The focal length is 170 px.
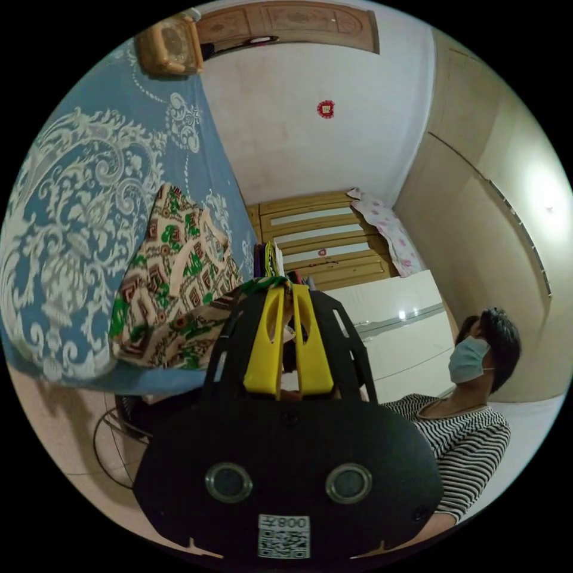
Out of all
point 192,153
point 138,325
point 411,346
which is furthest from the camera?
point 411,346

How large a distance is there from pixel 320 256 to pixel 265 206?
197.3 cm

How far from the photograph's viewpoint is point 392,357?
2261mm

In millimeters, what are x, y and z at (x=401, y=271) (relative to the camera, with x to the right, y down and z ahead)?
(2163, -370, 2727)

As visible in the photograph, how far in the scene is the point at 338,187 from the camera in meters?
3.623

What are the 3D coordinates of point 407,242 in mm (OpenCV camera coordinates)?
(2462, -998, 2824)

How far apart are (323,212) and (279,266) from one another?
107.66 inches

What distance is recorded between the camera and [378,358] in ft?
7.559

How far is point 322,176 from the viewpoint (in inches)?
131.77

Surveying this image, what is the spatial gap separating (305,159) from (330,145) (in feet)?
2.045

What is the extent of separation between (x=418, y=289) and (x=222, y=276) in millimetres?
3287

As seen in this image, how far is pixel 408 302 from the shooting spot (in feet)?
8.291

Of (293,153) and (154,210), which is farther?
(293,153)

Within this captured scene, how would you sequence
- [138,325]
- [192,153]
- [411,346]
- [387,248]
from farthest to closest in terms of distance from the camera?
1. [387,248]
2. [411,346]
3. [192,153]
4. [138,325]

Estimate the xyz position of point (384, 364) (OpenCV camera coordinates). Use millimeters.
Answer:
(1532, 1168, 2253)

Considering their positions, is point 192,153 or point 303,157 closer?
point 192,153

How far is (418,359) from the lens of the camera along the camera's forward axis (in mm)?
2153

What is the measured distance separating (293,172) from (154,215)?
3780 mm

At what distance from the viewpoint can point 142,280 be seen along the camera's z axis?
0.310m

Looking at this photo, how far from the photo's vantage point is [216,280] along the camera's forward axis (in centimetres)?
74.4

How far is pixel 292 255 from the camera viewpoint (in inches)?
130.82

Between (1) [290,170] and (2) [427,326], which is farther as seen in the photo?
(1) [290,170]

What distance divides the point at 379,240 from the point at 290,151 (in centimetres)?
263.2
